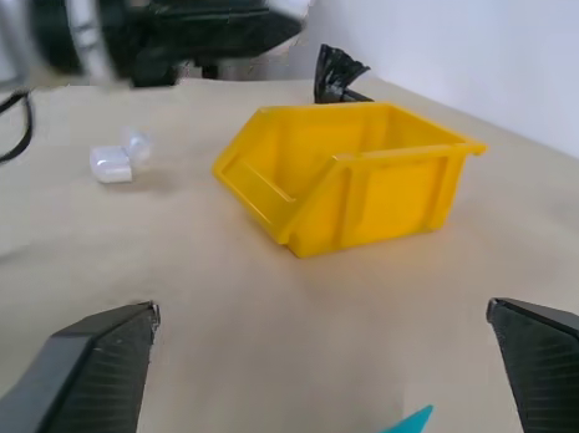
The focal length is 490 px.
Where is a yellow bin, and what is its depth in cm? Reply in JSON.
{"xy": [335, 178], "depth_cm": 33.6}
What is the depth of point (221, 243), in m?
0.380
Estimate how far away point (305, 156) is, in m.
0.450
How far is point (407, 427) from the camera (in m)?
0.197
